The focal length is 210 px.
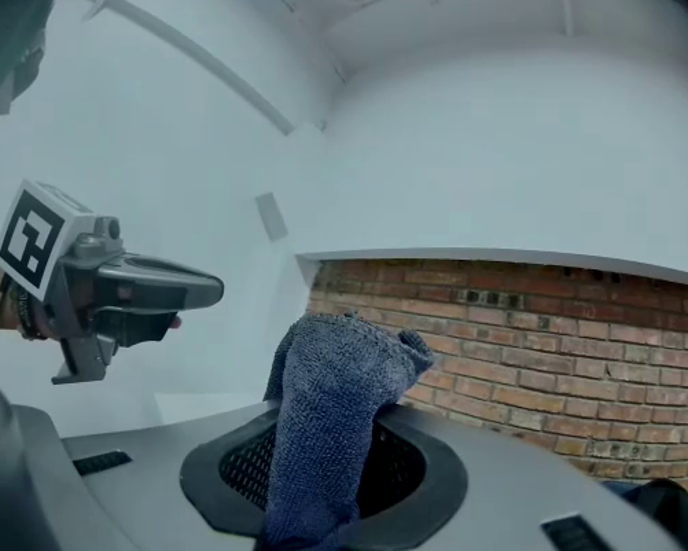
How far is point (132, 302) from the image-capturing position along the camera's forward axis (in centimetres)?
11.1

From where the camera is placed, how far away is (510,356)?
1.745ft

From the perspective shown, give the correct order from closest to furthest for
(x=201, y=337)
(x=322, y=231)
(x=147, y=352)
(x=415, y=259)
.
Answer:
(x=147, y=352) → (x=201, y=337) → (x=415, y=259) → (x=322, y=231)

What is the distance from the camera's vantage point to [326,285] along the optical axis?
1.036 metres

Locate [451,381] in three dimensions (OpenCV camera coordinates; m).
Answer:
(0.356, 0.335, 0.594)

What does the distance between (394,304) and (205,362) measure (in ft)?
2.497

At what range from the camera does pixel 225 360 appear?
27.25 inches

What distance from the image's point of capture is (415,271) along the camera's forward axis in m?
0.811

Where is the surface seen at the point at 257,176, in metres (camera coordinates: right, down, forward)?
(-0.407, -0.488, 0.916)

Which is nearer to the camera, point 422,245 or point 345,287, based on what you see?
point 422,245

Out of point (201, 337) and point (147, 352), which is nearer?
point (147, 352)

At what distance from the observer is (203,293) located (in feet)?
0.510

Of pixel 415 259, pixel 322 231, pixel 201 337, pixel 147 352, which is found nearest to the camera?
pixel 147 352

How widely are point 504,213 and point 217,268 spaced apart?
1027 millimetres

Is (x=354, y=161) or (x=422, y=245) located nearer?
(x=422, y=245)

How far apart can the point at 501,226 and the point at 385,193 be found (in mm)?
453

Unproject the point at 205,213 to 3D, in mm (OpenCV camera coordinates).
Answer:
(-553, -264, 726)

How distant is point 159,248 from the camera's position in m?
0.590

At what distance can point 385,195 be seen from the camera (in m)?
0.830

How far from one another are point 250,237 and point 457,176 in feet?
2.832

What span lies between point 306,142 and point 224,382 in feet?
4.476

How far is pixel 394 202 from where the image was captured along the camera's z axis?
79.5cm

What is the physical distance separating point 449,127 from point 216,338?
4.283 ft
